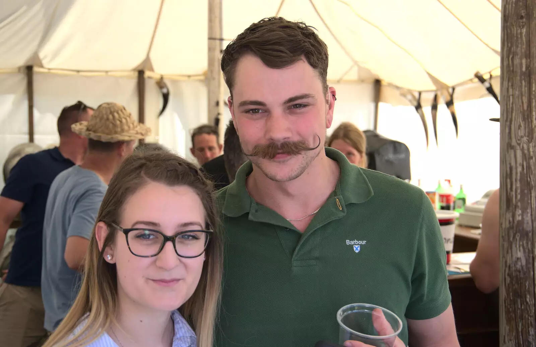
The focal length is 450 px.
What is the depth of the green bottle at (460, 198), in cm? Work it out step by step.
Edges: (461, 184), (459, 213)
True size ≈ 34.7 cm
Apparent size = √((461 - 459)² + (213 - 184)²) = 29 px
Distance from the camera = focal length · true size / apparent size = 450 · 34.7 / 29 = 538.4 cm
